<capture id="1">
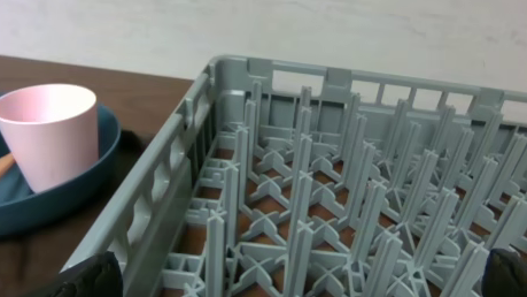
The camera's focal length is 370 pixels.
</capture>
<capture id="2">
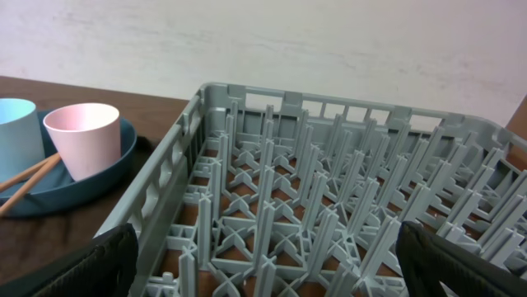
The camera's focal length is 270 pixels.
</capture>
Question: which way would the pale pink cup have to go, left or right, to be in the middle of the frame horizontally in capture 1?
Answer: right

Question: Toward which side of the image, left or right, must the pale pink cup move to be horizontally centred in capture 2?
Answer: right

